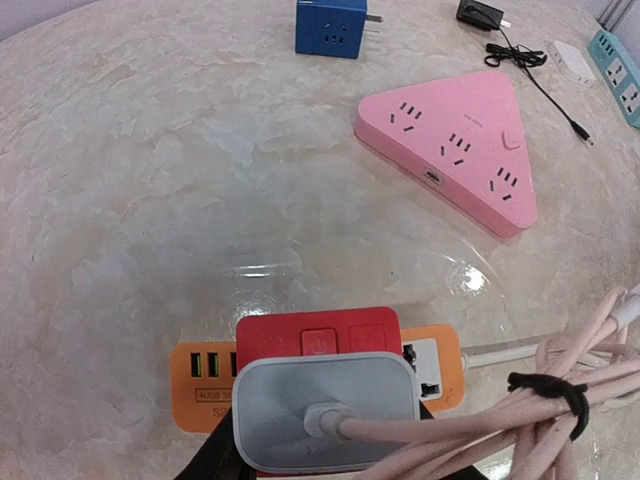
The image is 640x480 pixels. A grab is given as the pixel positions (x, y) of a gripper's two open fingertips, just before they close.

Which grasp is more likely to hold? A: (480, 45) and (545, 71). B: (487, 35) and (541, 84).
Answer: A

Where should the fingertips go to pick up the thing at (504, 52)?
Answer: [[506, 45], [531, 78]]

